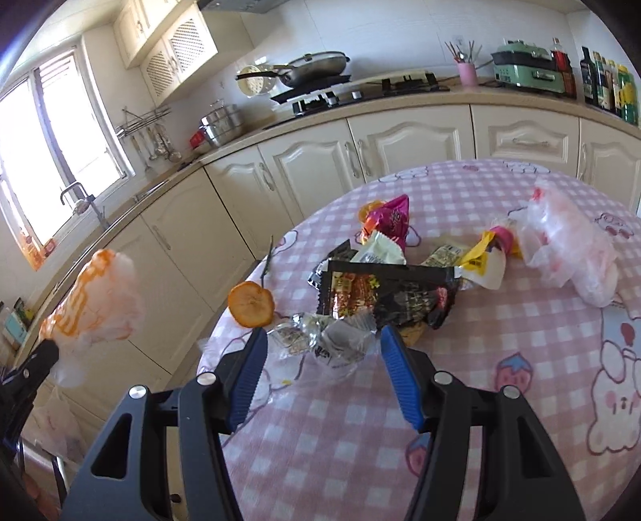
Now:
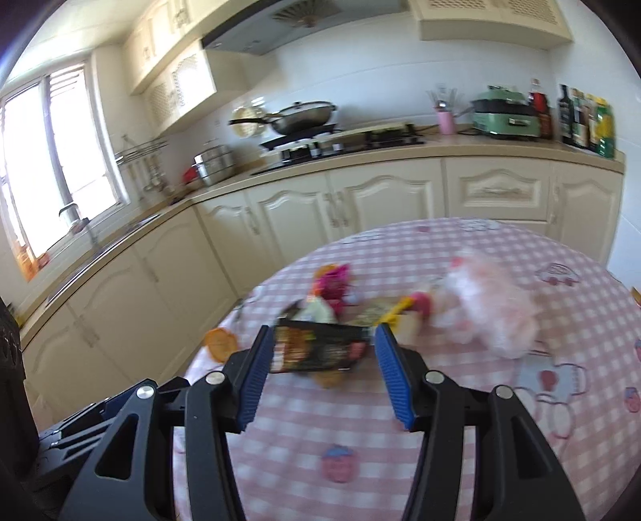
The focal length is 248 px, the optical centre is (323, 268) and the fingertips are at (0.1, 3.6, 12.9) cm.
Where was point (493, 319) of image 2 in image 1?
[585, 258]
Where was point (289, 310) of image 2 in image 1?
[337, 253]
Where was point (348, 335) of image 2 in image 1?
[425, 278]
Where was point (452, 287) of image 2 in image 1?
[537, 221]
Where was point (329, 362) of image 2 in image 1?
[406, 316]
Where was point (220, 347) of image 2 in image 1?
[246, 307]
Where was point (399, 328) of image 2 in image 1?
[486, 268]
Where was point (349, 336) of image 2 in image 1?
[427, 279]
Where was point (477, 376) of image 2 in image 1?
[568, 328]
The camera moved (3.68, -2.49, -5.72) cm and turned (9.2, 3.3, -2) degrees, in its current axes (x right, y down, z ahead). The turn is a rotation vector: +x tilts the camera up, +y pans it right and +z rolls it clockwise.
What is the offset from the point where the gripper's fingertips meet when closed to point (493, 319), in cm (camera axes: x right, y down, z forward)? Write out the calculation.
Same point in image 1: (585, 258)
Lens distortion: too large to triangulate
Depth by eye ≈ 16.3 cm
Right of the camera ≈ 13.8 cm
Down from the camera ≈ 4.1 cm
From the fingertips = (right, down, depth) - fingertips = (13.8, 4.1, 16.3) - (0.1, 3.6, 12.9) = (13.7, 0.5, 3.4) cm
Between the fingers? no
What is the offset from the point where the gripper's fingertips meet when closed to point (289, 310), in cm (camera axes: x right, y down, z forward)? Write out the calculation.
Same point in image 1: (337, 253)
Lens distortion: small
With the camera's turn undone = (337, 253) rotated by (-9.2, -3.3, 2) degrees = (323, 293)
Shift in x = 323 - 289 = 34 px
Pixels from centre = 323 - 323 = 0 px
Depth = (focal length × move right - pixels from centre × move ahead) / shift = (248 × 3.68 - 0 × (-5.72)) / 34 = (912.64 - 0) / 34 = 912.64 / 34 = 26.8 cm
Right of the camera = (x - centre x) × depth / focal length = (289 - 323) × 26.8 / 248 = -3.7 cm
Down from the camera = (y - centre y) × depth / focal length = (310 - 268) × 26.8 / 248 = 4.5 cm
From the fingertips = (right, down, depth) - fingertips = (-3.7, 4.5, 26.8) - (0.1, 3.6, 12.9) = (-3.8, 0.9, 13.9) cm
Between the fingers? no
